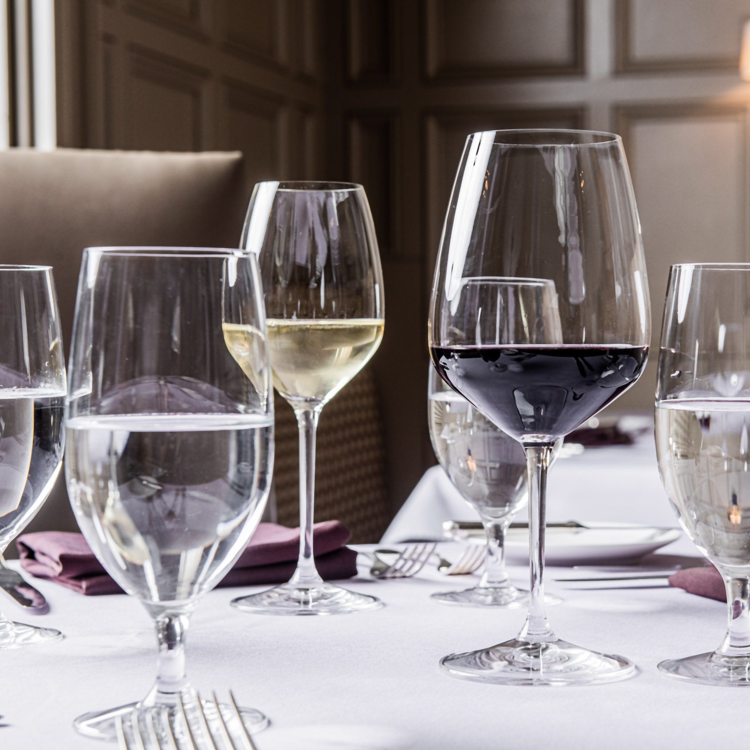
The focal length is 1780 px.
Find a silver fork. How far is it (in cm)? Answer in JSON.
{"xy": [403, 561], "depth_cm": 102.9}
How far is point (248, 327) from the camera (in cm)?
70.0
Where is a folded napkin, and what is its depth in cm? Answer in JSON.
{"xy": [245, 572], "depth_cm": 97.7}
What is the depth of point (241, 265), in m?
0.700
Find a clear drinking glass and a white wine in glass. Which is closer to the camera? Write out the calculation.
Clear drinking glass: at (538, 332), depth: about 81.0 cm
White wine in glass: at (313, 340), depth: about 95.8 cm
Compare the depths: 81.0 < 95.8
Closer: clear drinking glass
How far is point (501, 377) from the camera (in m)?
0.823
